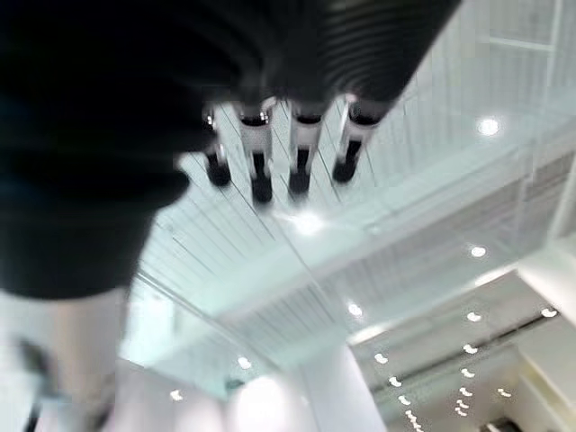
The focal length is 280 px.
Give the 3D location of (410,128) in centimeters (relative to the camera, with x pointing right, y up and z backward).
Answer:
(75.8, 56.4, -158.4)

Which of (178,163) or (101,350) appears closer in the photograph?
(178,163)

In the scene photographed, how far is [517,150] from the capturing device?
5.715ft

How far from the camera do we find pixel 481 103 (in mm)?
1520

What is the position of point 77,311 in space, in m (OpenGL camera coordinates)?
(-0.068, -0.028, -0.099)

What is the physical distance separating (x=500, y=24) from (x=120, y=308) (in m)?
1.848

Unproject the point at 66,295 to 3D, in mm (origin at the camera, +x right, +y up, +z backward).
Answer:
(-68, -22, -93)

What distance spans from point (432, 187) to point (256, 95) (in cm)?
207.9

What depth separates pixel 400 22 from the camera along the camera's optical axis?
2.66 inches

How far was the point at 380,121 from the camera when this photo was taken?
10.5 centimetres

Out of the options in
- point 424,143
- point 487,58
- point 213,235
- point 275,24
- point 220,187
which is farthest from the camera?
point 213,235

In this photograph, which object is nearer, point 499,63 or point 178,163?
point 178,163

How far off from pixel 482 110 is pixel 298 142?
74.77 inches

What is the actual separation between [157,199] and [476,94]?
1908 mm

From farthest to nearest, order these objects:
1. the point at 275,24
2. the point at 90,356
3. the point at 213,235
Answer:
the point at 213,235
the point at 90,356
the point at 275,24

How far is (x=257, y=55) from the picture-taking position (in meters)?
0.069

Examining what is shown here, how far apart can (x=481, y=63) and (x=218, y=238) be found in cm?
174.5

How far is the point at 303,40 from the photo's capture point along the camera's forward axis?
0.234 ft

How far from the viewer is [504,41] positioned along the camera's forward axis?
1.327 meters

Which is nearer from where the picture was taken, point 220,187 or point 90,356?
point 90,356

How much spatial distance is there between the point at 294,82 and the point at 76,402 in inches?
6.35

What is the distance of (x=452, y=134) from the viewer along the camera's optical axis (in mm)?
1629

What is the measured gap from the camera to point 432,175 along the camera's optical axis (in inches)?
71.36
